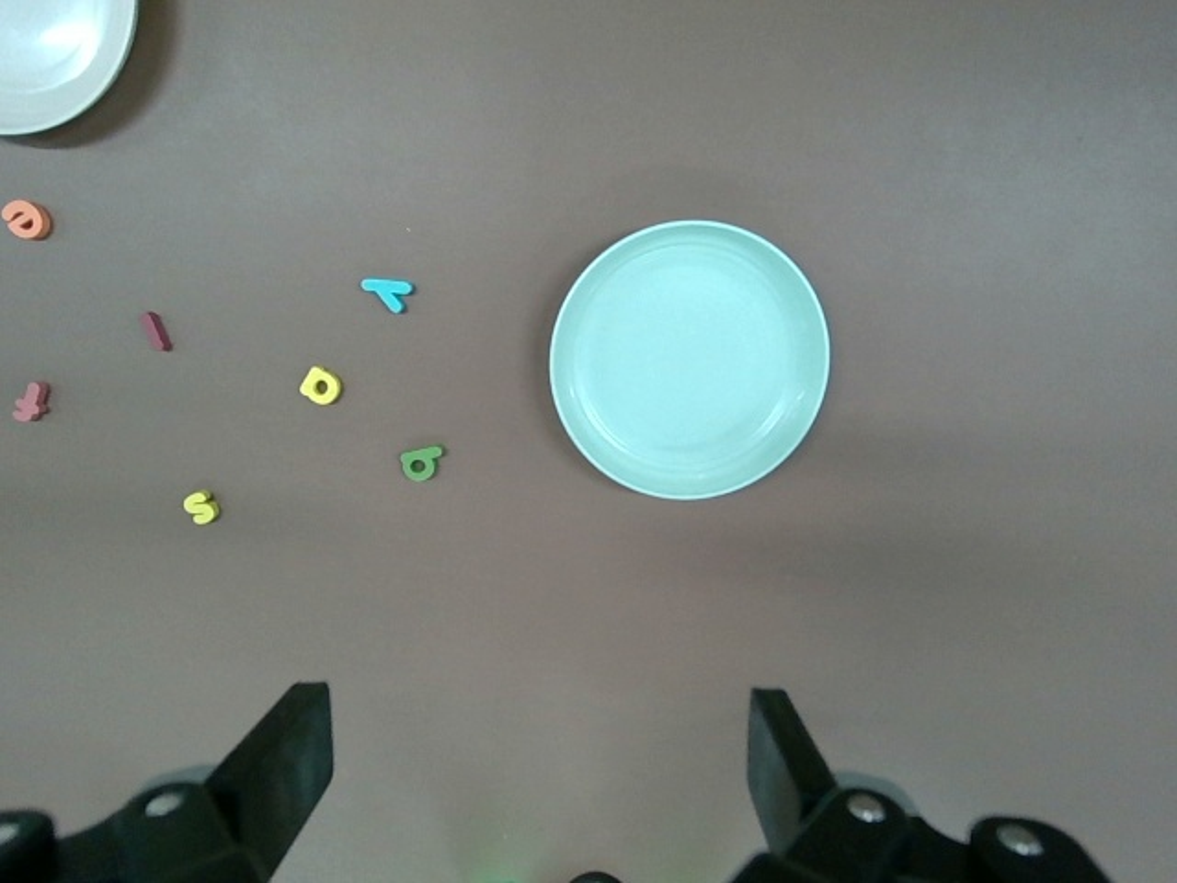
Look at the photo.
I want to know how far the blue plate at pixel x=692, y=335 is from the camera. Measure in millimetres.
=> About 521 mm.
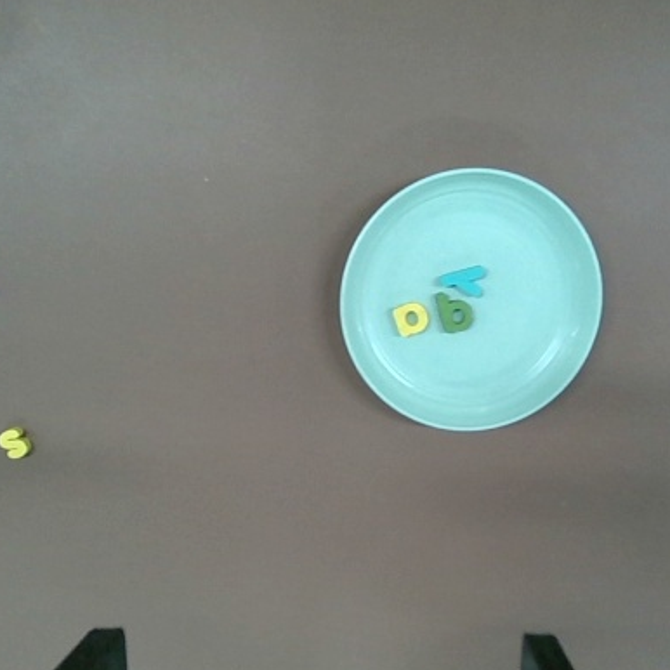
I want to know how far the blue plate at pixel x=471, y=278 is from the camera. Measure in millimetres.
=> About 519 mm.
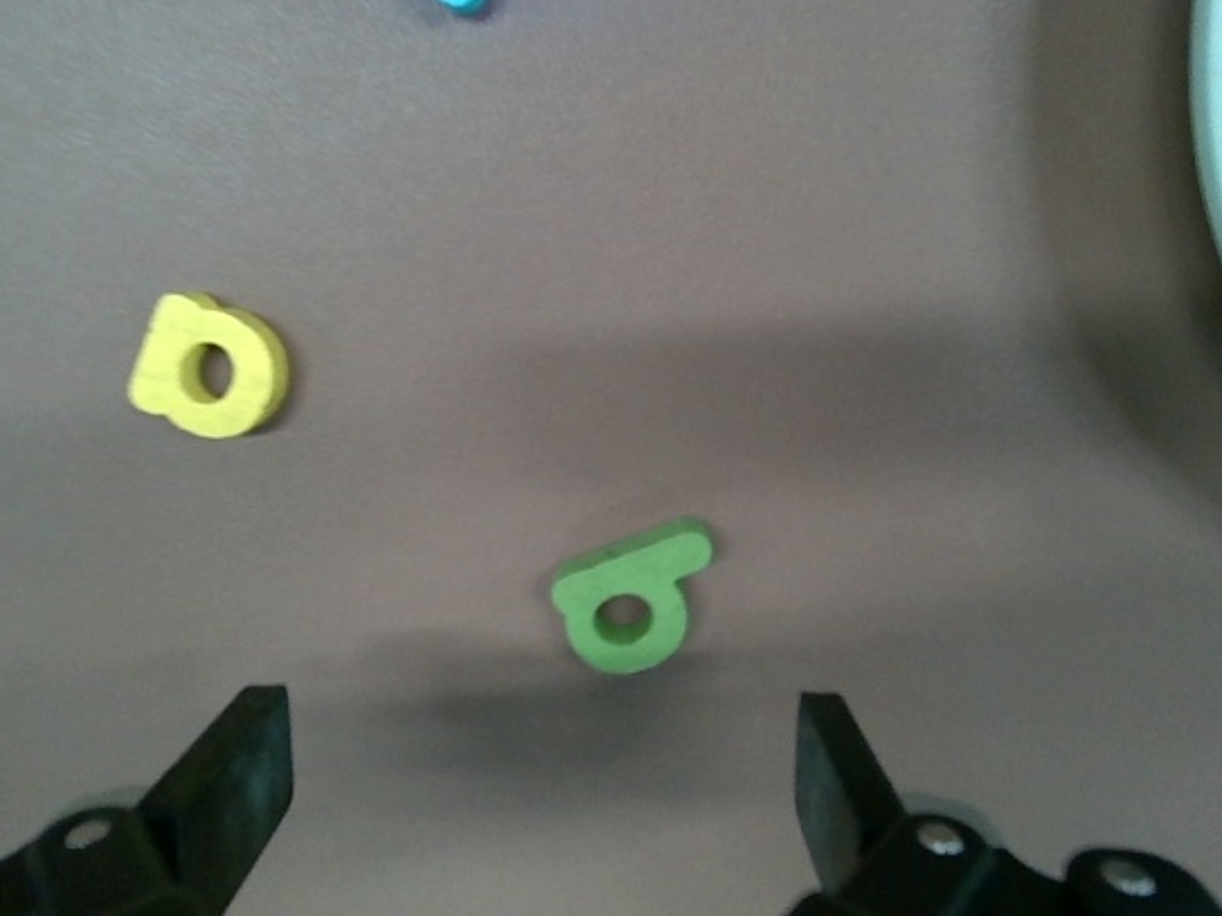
I want to know how far the yellow letter at pixel x=190, y=325 is from the camera. Measure in millimetres.
=> About 160 mm.
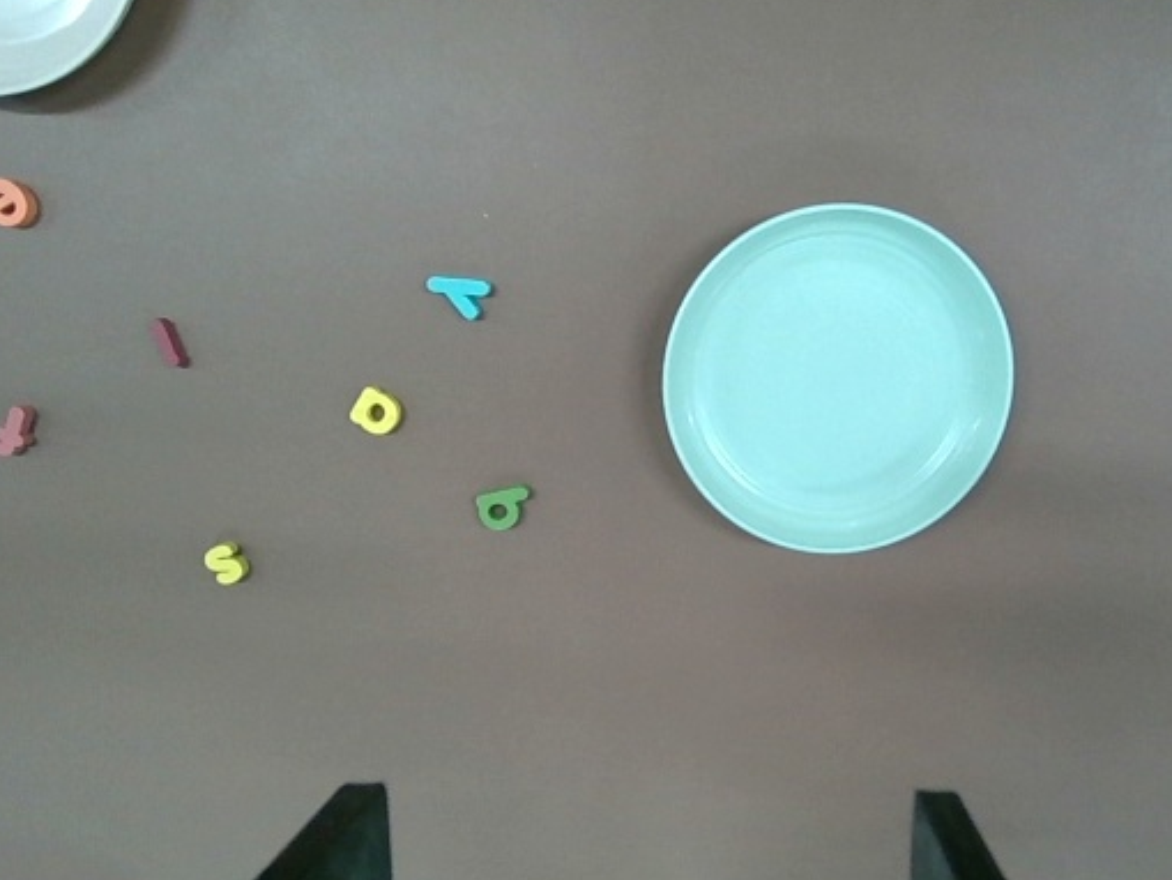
I want to know how far the mint-green plate at pixel x=836, y=388 is from the camera. Measure in millimetres.
=> About 526 mm.
